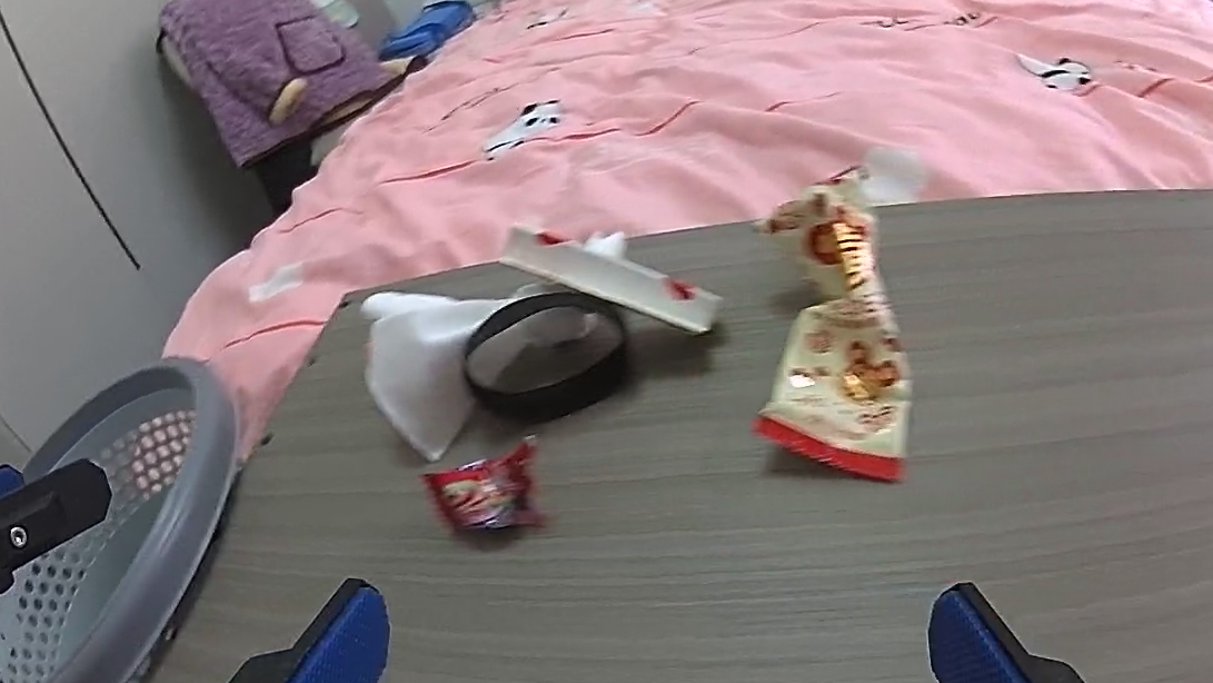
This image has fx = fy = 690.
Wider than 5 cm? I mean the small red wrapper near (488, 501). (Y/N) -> N
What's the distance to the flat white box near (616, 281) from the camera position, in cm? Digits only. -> 25.5
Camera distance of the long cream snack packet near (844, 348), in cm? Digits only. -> 23.1
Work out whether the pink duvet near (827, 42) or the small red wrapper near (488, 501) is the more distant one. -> pink duvet
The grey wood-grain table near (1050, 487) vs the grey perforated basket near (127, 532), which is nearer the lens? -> grey wood-grain table
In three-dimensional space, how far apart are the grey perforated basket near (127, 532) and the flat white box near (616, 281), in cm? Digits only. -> 43.0
